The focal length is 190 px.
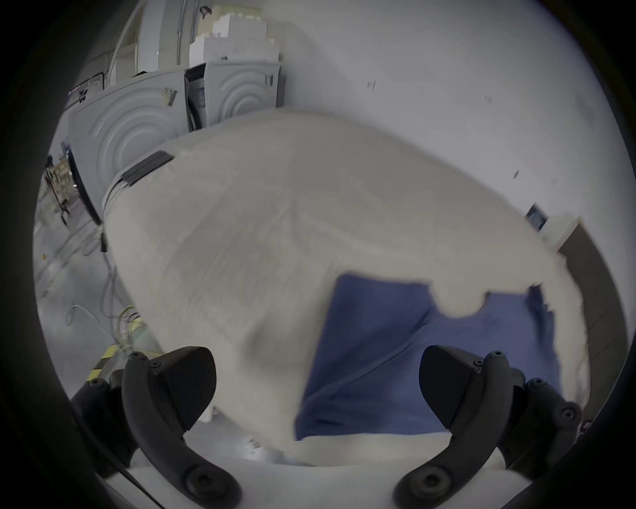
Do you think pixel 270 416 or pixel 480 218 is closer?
pixel 270 416

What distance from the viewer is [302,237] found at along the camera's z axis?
10.05 inches

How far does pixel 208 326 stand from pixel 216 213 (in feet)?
0.58

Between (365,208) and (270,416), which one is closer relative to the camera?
(270,416)

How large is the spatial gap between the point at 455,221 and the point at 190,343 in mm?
514

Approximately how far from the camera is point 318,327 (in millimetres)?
184

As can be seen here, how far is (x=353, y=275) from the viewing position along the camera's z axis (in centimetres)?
22.7

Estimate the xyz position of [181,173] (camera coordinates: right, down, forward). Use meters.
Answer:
(-0.324, -0.194, 0.338)

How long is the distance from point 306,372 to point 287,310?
67 millimetres

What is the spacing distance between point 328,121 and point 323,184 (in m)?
0.65

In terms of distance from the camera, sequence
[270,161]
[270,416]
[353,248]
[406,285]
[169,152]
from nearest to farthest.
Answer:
[270,416] → [406,285] → [353,248] → [270,161] → [169,152]

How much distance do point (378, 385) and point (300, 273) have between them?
150mm

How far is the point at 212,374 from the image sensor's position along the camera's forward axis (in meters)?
0.07

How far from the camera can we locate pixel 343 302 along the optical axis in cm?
20.3

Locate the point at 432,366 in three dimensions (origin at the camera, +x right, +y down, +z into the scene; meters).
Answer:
(0.054, 0.052, 0.068)

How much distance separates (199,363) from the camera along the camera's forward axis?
6.3 cm

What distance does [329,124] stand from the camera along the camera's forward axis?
27.96 inches

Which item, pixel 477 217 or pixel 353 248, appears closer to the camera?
pixel 353 248

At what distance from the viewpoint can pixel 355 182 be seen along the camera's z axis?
1.214ft

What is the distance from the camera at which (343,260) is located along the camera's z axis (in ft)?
0.79

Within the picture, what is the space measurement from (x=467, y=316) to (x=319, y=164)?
1.373 feet

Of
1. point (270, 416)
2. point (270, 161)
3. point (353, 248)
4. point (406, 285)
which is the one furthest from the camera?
point (270, 161)

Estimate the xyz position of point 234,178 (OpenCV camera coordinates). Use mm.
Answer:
(-169, -152, 330)
